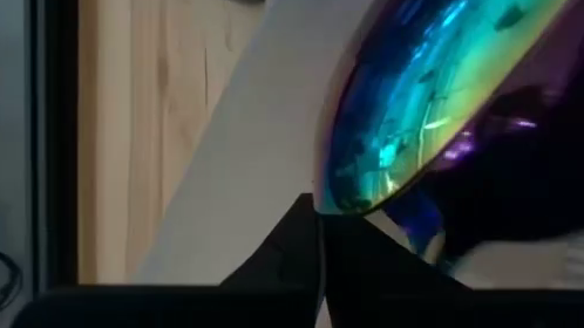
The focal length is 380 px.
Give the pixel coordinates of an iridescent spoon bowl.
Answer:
(462, 88)

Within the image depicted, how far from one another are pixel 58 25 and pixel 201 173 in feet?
0.401

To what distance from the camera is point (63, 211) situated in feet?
0.721

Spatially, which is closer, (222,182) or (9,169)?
(222,182)

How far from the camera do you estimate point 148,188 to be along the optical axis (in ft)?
0.661

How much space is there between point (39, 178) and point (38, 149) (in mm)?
17

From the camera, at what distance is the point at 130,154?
0.673ft

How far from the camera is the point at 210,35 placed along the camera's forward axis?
0.179m

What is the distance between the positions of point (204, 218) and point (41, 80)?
4.85 inches

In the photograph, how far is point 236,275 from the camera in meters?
0.064

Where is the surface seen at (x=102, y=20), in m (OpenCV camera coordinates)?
(-0.106, -0.080, 0.207)

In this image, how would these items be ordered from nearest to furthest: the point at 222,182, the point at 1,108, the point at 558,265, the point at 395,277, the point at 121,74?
the point at 395,277 → the point at 558,265 → the point at 222,182 → the point at 121,74 → the point at 1,108

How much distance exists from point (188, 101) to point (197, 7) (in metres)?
0.046

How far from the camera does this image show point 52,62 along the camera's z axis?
209 millimetres

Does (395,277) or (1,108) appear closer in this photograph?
(395,277)

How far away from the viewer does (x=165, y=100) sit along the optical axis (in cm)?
19.2

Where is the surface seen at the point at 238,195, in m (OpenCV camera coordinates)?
(-0.025, 0.014, 0.179)

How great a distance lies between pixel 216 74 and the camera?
0.179 meters
